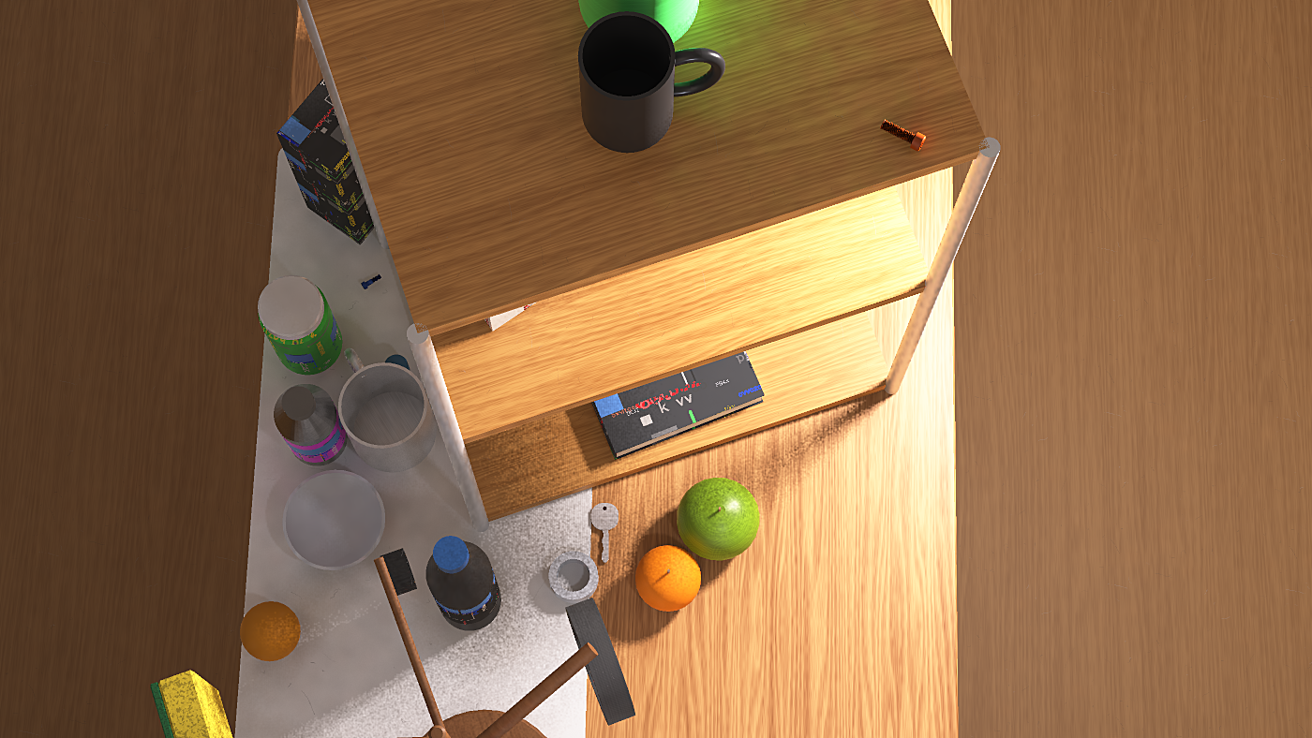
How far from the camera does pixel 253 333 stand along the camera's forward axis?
10.075 feet

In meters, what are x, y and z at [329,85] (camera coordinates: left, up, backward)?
(0.272, 0.236, -1.805)

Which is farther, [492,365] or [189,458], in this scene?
[189,458]

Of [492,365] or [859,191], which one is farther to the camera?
[492,365]

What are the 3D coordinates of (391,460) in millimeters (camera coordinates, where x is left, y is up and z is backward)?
(255, -88, -2084)

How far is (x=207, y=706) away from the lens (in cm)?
162.9

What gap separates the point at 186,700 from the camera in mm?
1611

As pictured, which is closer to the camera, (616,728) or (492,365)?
(492,365)

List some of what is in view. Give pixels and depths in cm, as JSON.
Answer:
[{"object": "mug", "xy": [386, 415], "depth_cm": 214.2}, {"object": "bottle", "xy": [310, 424], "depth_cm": 202.9}]

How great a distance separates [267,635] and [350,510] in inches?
6.13

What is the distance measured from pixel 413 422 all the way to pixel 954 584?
0.554m

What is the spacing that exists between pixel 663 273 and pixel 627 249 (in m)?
0.321

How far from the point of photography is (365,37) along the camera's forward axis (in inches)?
61.95

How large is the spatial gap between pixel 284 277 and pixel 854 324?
0.562m

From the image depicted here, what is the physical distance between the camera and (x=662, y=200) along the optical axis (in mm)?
1540

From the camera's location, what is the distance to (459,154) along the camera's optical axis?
154.8 centimetres

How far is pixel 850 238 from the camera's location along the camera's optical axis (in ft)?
6.099

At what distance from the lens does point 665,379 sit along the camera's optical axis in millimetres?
2116
